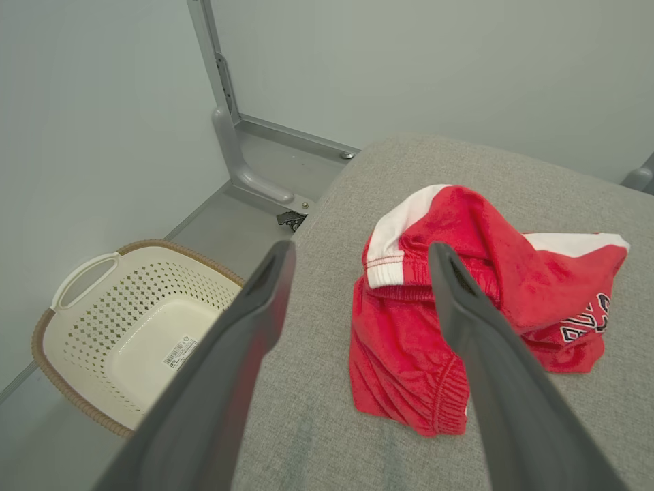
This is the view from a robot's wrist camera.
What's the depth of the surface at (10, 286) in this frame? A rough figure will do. 466 millimeters.
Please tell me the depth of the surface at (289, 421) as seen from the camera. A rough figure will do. 230 millimeters.
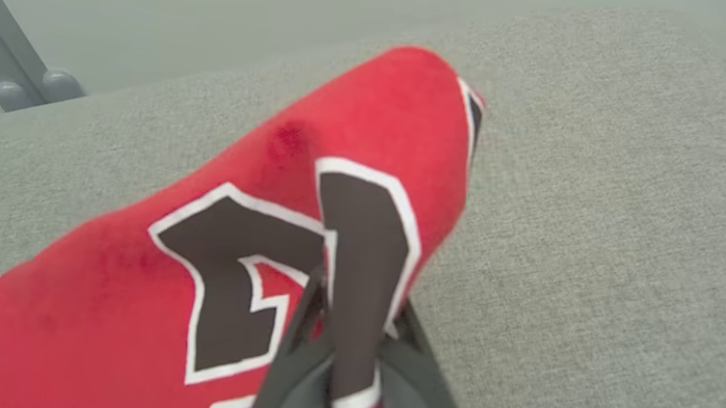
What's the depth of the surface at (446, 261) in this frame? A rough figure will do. 222 millimeters.
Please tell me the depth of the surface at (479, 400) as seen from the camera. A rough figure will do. 181 millimeters.
